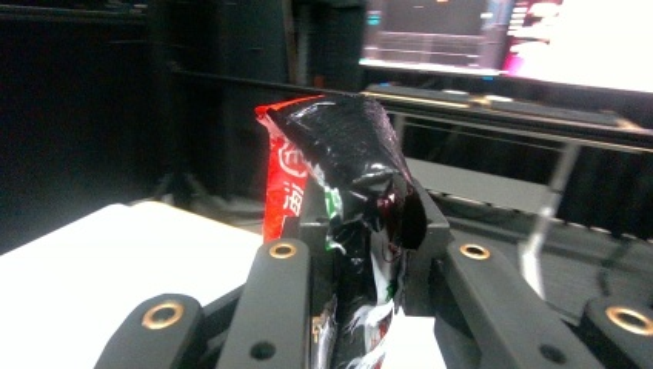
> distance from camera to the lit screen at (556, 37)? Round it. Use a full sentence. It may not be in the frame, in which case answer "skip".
From the lens, the lit screen at (556, 37) is about 1.3 metres away.
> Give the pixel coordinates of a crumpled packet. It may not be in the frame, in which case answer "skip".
(347, 202)
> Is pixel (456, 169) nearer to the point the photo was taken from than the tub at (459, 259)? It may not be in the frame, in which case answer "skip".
skip
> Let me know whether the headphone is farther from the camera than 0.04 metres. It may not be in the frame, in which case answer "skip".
skip
